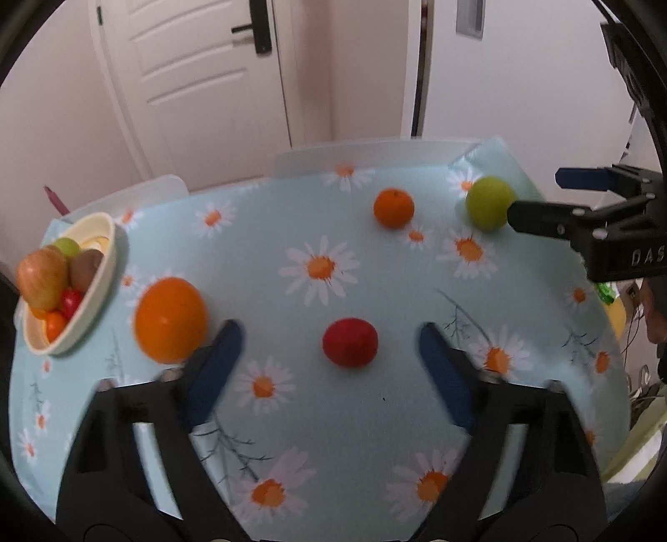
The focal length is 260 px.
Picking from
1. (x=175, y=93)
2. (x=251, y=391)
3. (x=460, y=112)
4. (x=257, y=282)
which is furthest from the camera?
(x=175, y=93)

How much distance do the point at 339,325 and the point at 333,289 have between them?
4.6 cm

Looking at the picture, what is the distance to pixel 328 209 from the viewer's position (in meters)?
0.24

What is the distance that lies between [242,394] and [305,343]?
5.5cm

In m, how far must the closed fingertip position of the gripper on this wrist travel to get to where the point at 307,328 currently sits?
0.04

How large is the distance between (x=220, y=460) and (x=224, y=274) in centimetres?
14.6

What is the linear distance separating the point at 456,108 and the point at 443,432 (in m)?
0.38

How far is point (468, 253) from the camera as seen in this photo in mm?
204

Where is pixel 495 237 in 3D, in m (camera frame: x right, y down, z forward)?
(0.159, -0.017, 0.214)

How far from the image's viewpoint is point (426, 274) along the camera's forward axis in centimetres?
19.3

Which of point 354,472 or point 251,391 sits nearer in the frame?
point 354,472

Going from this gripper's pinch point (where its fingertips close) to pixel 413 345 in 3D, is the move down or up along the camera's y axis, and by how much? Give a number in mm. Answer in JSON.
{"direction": "down", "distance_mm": 26}

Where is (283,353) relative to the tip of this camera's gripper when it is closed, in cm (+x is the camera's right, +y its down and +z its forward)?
(-3.2, 3.0, 2.8)

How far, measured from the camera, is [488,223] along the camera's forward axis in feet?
0.66

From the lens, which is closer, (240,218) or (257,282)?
(257,282)

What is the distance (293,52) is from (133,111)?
2.500 ft

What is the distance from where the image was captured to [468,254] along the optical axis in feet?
0.67

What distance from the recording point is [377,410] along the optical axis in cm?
13.2

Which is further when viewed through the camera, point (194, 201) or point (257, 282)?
point (194, 201)

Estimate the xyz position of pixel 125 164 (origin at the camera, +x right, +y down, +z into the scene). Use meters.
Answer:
(-0.990, -0.434, 0.875)

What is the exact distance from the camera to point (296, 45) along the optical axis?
743mm

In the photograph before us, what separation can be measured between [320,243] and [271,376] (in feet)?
0.38

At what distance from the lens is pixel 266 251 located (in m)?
0.21

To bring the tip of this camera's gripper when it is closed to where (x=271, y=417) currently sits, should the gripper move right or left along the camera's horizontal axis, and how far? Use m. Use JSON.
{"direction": "left", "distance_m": 0.037}

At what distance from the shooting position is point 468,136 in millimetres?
336

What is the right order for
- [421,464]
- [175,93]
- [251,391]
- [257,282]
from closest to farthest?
[421,464] < [251,391] < [257,282] < [175,93]

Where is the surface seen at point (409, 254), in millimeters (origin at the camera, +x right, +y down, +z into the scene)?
(64, 0, 206)
